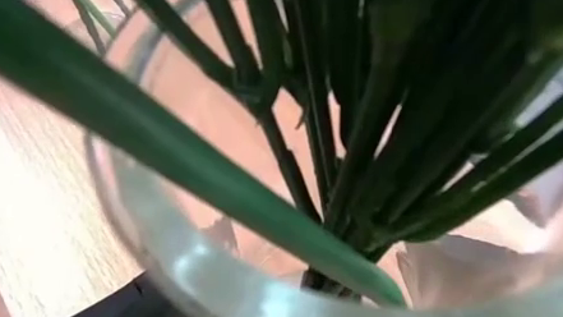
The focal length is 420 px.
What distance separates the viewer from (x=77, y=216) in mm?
178

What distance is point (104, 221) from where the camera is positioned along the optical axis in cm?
17.6

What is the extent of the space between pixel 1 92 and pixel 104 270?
127 mm

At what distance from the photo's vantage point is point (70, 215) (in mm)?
179

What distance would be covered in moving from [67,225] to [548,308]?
17.5cm

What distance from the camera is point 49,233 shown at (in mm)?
174

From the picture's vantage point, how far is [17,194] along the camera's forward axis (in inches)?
7.29

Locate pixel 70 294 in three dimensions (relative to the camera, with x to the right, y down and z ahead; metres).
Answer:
(-0.081, 0.053, 0.158)

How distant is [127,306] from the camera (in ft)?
0.21

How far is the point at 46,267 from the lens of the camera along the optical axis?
165 mm

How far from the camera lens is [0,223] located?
0.581ft

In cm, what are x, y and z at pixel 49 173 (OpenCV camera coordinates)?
(-10.7, 0.7, 19.1)

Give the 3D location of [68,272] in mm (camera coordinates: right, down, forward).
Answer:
(-85, 46, 163)

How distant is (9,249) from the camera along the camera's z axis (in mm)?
170
